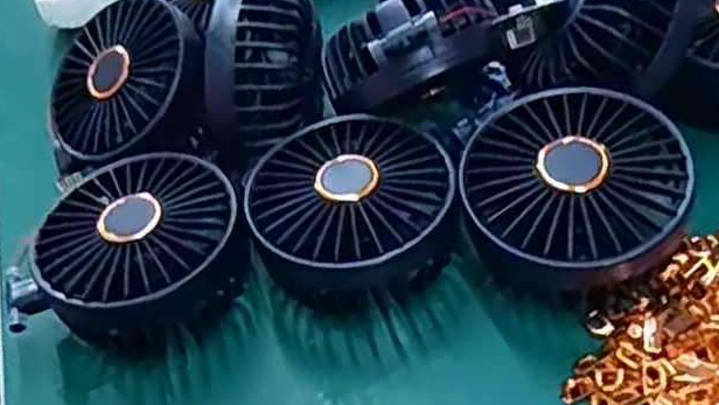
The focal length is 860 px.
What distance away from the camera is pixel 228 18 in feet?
1.23

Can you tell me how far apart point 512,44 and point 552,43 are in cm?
1.8

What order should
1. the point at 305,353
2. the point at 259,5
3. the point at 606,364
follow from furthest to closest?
1. the point at 259,5
2. the point at 305,353
3. the point at 606,364

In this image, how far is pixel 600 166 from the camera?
32.8cm

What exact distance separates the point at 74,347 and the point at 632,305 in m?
0.23

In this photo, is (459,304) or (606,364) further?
(459,304)

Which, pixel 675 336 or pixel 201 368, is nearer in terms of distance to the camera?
pixel 675 336

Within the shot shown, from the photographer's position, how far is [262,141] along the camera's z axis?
0.38m

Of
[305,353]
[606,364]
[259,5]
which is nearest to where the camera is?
[606,364]

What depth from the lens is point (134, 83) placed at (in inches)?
16.36

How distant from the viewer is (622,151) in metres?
0.33

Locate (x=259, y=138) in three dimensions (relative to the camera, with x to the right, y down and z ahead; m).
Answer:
(-0.045, -0.029, 0.384)

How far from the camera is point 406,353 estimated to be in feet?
1.12

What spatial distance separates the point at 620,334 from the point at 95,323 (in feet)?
0.67

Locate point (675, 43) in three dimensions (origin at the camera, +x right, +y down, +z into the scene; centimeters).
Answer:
(13.7, -6.9, 37.4)

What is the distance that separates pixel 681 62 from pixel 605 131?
7.0 cm

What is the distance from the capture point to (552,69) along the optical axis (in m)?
0.39

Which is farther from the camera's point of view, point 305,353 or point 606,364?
point 305,353

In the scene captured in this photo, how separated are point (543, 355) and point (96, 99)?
0.820 ft

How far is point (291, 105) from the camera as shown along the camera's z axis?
0.38m

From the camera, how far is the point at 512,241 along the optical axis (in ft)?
1.04

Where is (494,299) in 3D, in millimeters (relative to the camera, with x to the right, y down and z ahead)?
(55, 40, 353)

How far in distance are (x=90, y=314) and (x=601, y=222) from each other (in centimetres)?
20.0
